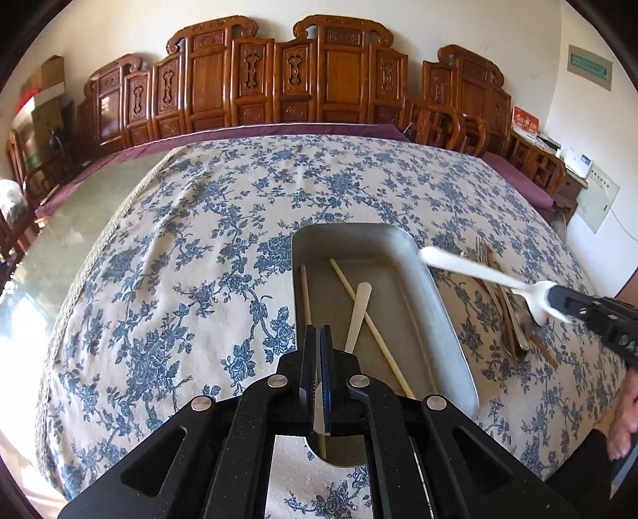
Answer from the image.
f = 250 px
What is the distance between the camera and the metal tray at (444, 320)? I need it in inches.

Its depth is about 7.0 inches.

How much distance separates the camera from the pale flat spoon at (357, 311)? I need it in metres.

Looks like 0.228 metres.

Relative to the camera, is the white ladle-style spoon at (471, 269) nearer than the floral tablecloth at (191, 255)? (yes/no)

Yes

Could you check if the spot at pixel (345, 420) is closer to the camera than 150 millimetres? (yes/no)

Yes

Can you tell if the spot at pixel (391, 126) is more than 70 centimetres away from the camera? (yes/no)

Yes

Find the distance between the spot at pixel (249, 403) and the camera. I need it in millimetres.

The camera is 65 millimetres from the spot at pixel (249, 403).

